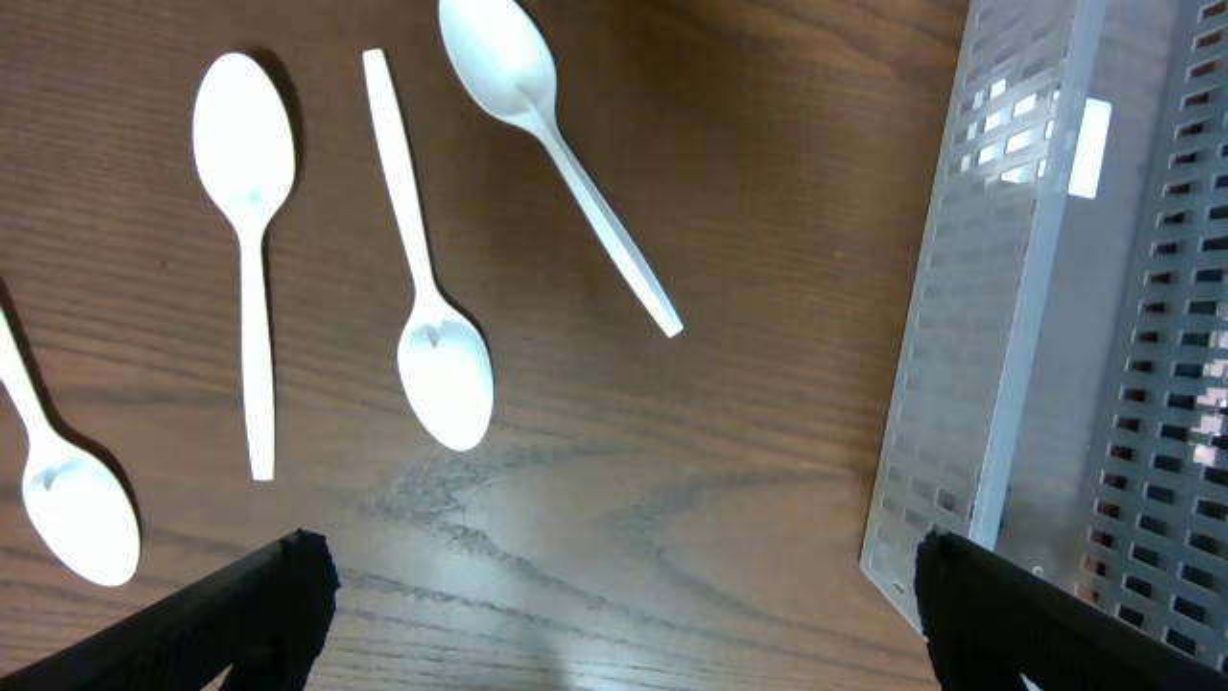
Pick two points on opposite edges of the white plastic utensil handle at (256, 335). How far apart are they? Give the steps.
Real size ≈ 10.2 cm
Opposite edges: (254, 232), (260, 480)
Size in the image = √((260 − 254)² + (480 − 232)²) = 248 px
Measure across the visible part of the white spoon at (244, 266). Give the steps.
Real size ≈ 14.1 cm
Opposite edges: (244, 56), (244, 409)
Size in the image = 409 − 56 = 353 px
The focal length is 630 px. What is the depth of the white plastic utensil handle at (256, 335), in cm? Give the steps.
Distance = focal length × real size / size in the image = 630 × 10.2 / 248 = 25.9 cm
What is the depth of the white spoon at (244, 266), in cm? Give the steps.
Distance = focal length × real size / size in the image = 630 × 14.1 / 353 = 25.2 cm
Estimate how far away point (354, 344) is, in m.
0.259
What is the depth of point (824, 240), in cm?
28.0
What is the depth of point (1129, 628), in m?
0.065
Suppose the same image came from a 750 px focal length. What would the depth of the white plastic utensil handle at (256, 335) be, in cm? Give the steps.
Distance = focal length × real size / size in the image = 750 × 10.2 / 248 = 30.8 cm
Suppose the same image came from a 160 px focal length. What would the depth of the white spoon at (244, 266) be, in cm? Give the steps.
Distance = focal length × real size / size in the image = 160 × 14.1 / 353 = 6.4 cm
